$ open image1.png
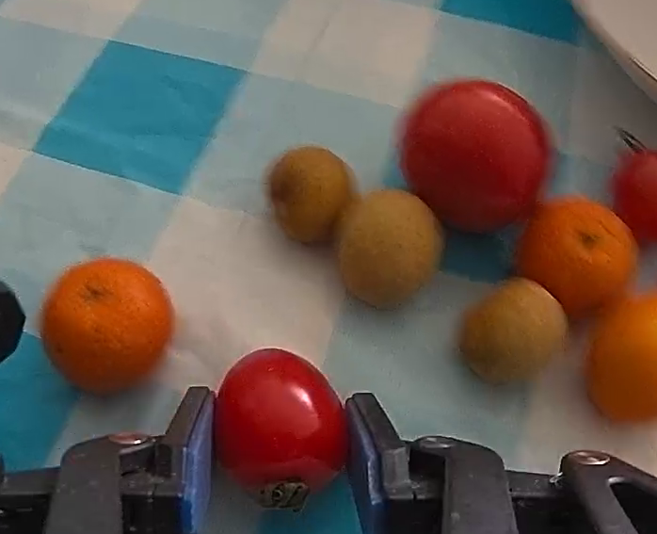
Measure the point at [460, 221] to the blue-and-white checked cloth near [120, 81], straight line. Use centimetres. 12.4 centimeters
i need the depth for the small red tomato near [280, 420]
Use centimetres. 12.6 centimeters
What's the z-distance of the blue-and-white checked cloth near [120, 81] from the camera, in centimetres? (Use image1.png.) 22.5 centimeters
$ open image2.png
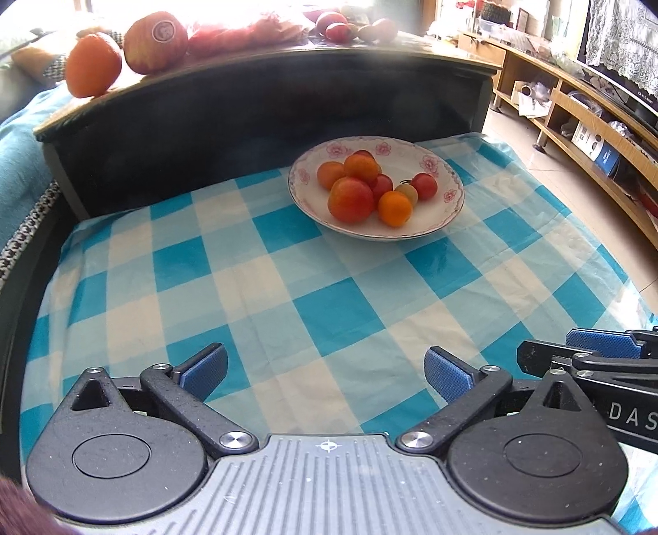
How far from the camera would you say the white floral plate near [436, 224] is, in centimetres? 26.5 centimeters
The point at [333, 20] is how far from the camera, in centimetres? 30.8 centimeters
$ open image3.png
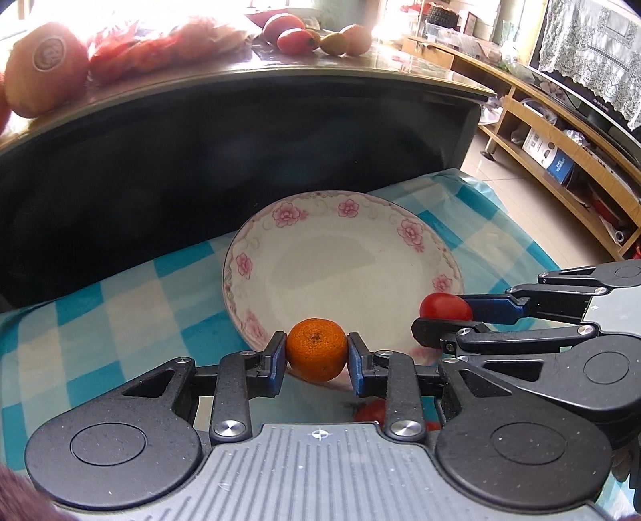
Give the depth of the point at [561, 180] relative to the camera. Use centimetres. 77.6 centimeters
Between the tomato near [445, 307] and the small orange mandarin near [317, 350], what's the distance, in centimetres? 8.6 centimeters
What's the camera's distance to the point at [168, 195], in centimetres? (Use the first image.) 20.1 centimeters
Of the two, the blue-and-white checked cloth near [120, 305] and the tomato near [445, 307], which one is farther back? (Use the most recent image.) the blue-and-white checked cloth
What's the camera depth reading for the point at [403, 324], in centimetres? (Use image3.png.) 21.6 centimeters
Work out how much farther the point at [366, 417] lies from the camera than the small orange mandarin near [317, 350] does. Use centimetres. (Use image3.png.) 3.2 centimeters
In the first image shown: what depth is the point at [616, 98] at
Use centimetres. 22.7 centimeters
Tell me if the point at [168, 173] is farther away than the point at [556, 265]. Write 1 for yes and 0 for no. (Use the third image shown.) 0
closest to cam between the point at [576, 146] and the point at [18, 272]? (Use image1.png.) the point at [18, 272]
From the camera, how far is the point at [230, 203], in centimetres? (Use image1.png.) 20.1 centimeters
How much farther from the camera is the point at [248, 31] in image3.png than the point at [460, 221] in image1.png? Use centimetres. 4.3 centimeters
